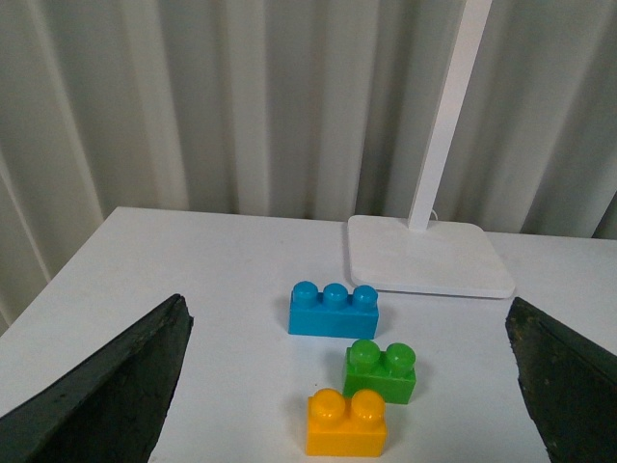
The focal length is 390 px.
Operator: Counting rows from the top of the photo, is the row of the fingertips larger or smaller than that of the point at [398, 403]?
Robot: The row number is smaller for the fingertips.
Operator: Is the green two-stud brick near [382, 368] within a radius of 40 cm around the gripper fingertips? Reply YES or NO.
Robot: YES
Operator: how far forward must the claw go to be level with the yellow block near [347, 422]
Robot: Roughly 4.3 in.
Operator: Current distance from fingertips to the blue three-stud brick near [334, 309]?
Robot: It's 12.2 in.
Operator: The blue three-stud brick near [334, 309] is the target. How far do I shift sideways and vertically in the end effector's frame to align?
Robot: Shift 0.7 in right and 7.9 in down.
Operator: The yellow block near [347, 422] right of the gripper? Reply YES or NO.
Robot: YES
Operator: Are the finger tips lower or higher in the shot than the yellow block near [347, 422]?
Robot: In the shot, the finger tips appear higher than the yellow block near [347, 422].
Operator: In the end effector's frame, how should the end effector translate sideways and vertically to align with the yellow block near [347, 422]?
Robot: The gripper should go 0.8 in right and 8.3 in down.
